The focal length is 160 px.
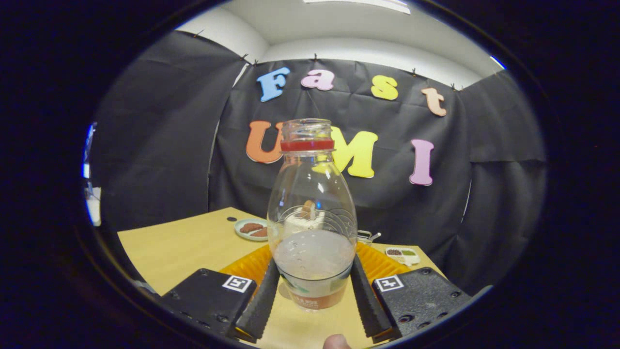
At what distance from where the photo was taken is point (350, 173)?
2.675 ft

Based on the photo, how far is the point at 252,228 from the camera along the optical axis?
0.64 m

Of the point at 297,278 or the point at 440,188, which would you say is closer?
the point at 297,278

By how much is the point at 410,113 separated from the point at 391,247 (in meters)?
0.89

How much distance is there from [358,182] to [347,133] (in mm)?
322

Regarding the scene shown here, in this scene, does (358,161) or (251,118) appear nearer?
(358,161)

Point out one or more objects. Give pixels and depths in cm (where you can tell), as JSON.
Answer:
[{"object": "red ring", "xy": [307, 145]}, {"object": "small pale plate", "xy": [248, 236], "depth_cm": 55.3}, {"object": "orange ridged coaster", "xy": [249, 264], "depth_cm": 9.5}, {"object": "bottle", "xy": [312, 218], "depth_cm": 8.9}, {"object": "table", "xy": [184, 247]}, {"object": "small white dish", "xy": [402, 254], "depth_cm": 54.3}]

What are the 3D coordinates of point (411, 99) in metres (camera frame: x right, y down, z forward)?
(0.653, -0.627, 0.783)

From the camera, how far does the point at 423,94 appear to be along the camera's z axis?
758mm

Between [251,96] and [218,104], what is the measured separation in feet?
0.93

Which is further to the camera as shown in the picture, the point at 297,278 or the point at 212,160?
the point at 212,160

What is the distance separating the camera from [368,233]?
63.2 centimetres

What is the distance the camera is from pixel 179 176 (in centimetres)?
78.8

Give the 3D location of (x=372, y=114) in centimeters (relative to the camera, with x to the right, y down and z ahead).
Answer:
(34.3, -45.4, 82.9)

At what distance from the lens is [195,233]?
0.49 metres

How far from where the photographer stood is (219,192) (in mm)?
988

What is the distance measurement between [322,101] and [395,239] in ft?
3.44

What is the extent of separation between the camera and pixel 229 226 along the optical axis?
2.088ft
